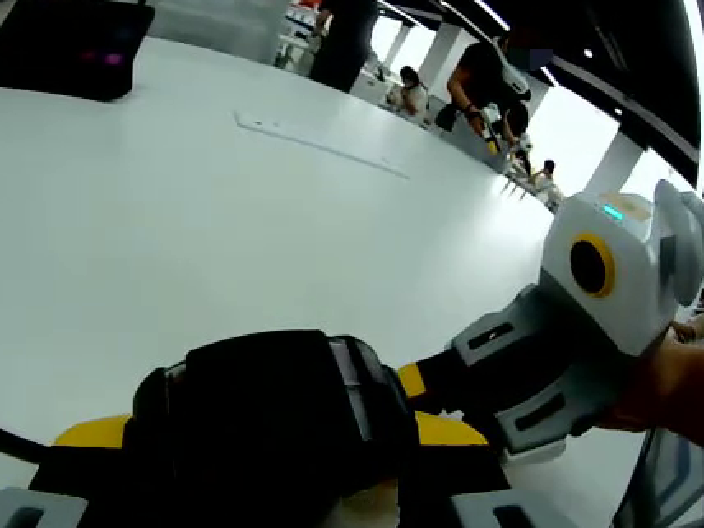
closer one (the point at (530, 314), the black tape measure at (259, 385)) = The black tape measure at (259, 385).
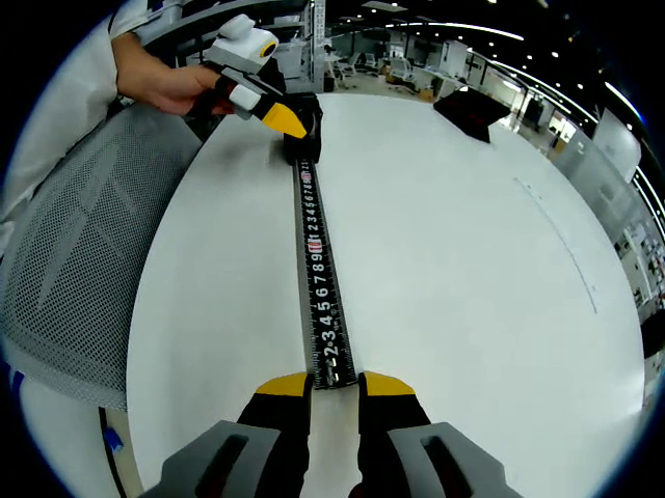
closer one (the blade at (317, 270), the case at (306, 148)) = The blade.
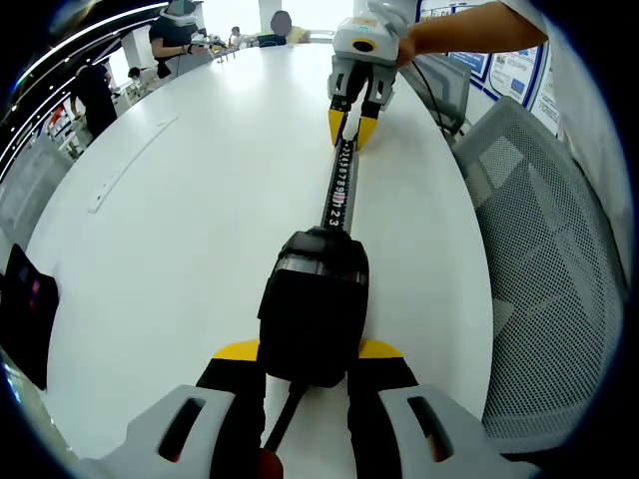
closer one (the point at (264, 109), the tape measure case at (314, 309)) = The tape measure case at (314, 309).
